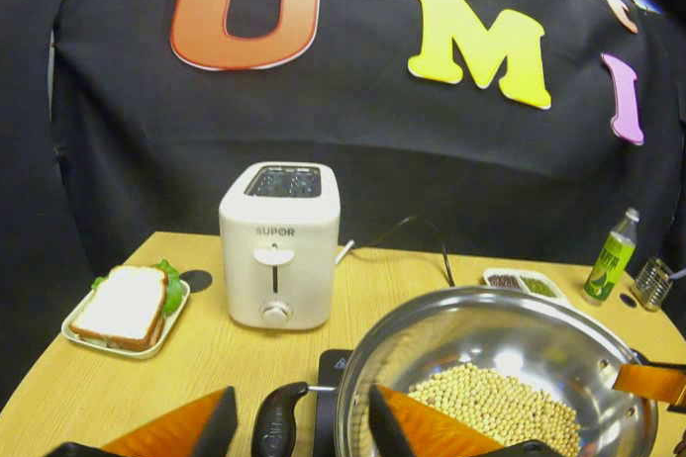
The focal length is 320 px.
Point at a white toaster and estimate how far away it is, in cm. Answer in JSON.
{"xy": [279, 246], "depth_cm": 29.6}
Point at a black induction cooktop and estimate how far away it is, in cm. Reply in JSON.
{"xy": [329, 373], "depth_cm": 25.5}
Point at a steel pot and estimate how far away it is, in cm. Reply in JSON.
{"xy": [522, 345], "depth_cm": 22.1}
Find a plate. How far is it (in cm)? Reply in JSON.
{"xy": [141, 354], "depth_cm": 27.7}
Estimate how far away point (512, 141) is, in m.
0.557
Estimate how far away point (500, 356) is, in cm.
22.7
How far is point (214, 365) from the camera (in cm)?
30.0
